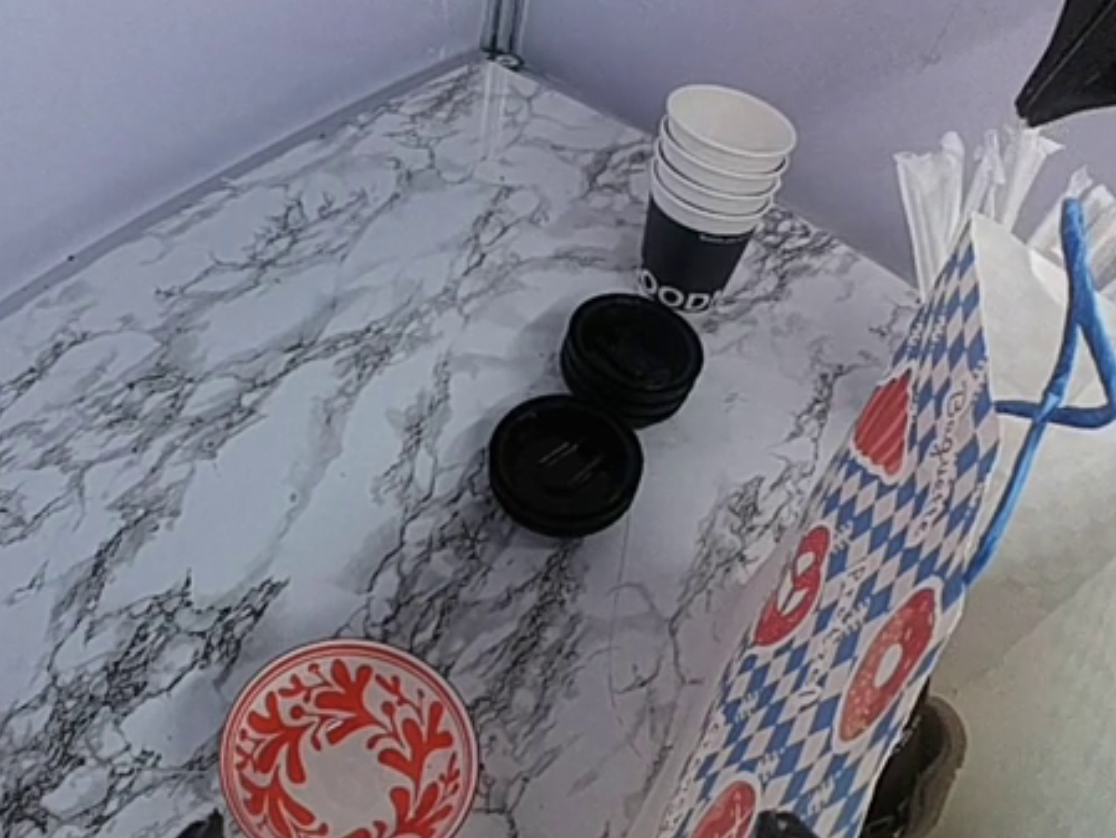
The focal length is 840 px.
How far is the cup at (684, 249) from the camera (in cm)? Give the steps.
Real span ≈ 6.7 cm
Edge pixels: (644, 236), (734, 266)
Span in pixels = sqrt((734 - 644)^2 + (266 - 236)^2) = 95 px
Depth = focal length * real span / span in pixels = 840 * 6.7 / 95 = 59.2 cm
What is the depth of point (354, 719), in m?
0.394
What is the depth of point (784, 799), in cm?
20.1
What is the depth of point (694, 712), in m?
0.429
